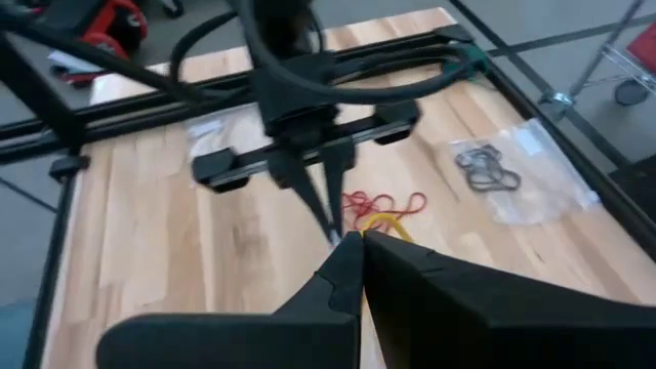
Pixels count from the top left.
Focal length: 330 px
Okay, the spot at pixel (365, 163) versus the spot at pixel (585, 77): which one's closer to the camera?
spot at pixel (365, 163)

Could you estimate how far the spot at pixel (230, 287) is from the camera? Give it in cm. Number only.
40.9

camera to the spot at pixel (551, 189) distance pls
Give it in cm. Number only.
46.4

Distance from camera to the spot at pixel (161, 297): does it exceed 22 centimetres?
yes

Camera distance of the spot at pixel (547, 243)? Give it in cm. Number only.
42.4

